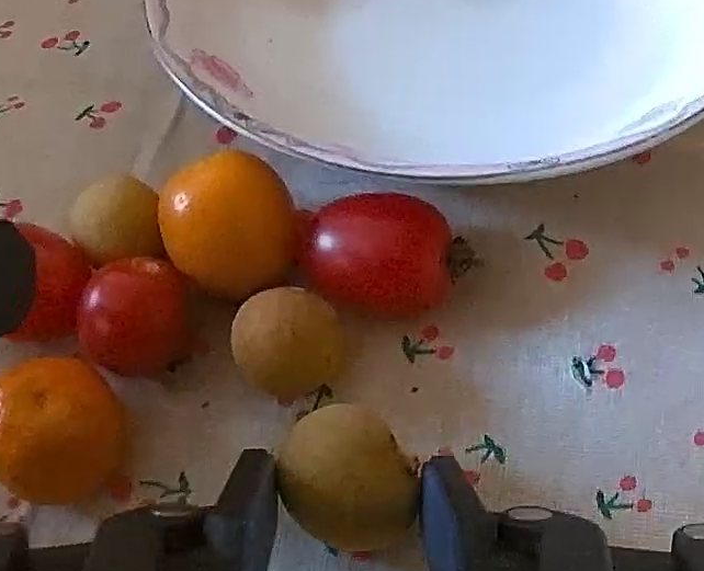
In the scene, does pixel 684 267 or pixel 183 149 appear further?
pixel 183 149

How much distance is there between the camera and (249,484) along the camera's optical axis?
123mm

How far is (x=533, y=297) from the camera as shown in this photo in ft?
0.64

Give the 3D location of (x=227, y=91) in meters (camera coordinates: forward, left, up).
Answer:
(0.204, 0.032, 0.050)

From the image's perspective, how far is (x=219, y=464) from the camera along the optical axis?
0.18 meters

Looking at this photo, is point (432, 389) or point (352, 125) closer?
point (432, 389)

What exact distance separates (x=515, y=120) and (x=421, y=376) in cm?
7.6

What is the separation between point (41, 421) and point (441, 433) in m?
0.09

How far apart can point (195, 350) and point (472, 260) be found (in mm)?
72

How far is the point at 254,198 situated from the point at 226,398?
0.156ft

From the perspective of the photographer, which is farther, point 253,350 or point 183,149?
point 183,149

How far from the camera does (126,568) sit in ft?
0.26

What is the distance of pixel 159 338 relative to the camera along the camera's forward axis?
7.26 inches

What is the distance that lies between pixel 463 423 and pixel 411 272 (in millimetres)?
36

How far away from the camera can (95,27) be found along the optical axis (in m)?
0.26

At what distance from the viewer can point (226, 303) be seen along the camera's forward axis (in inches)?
8.00

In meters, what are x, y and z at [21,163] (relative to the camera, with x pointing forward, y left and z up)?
(0.236, 0.102, 0.038)

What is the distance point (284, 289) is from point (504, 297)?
2.12 inches

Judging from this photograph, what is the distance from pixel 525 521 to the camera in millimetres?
102

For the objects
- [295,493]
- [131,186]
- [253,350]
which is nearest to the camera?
[295,493]

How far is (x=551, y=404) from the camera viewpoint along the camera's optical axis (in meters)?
0.18

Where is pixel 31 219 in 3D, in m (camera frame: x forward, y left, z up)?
(0.224, 0.093, 0.019)

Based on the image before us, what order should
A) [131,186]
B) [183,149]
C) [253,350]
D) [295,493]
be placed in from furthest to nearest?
[183,149]
[131,186]
[253,350]
[295,493]
